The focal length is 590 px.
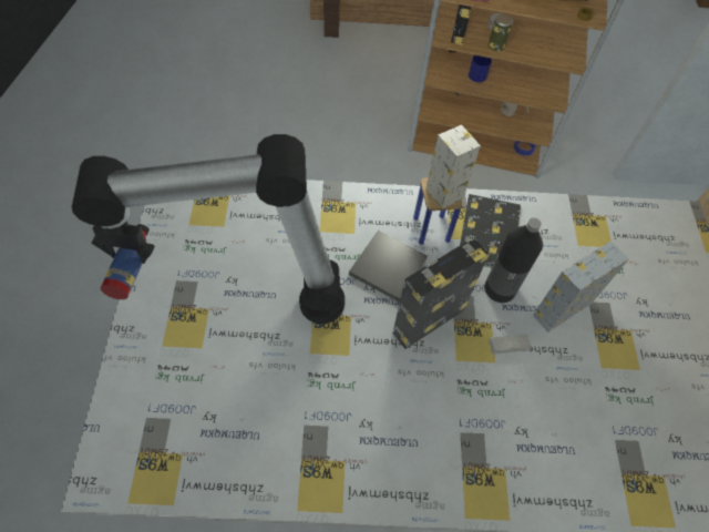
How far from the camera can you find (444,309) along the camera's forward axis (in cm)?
145.4

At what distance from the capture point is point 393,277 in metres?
1.59

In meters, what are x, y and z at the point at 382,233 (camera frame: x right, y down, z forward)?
(0.079, -0.092, 1.667)

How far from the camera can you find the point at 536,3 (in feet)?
6.98

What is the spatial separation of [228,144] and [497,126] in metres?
1.23

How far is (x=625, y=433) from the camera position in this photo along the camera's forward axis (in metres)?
1.42

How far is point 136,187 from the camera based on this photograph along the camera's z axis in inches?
42.61

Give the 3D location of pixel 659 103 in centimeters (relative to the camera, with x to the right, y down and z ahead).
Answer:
(122.9, -65.4, 238.6)

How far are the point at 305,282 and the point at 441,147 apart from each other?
460mm

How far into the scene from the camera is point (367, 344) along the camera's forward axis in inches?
59.62

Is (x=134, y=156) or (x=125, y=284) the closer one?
(x=125, y=284)

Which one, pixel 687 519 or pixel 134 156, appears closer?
pixel 687 519

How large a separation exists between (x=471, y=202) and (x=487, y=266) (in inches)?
8.53

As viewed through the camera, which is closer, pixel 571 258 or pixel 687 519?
pixel 687 519

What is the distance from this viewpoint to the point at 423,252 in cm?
166.5

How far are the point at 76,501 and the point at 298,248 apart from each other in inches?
28.95

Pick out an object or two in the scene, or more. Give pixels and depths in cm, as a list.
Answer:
- book (489, 223): 171.5 cm
- box (452, 166): 139.5 cm
- bottle (514, 262): 142.2 cm

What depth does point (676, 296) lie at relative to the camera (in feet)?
5.33
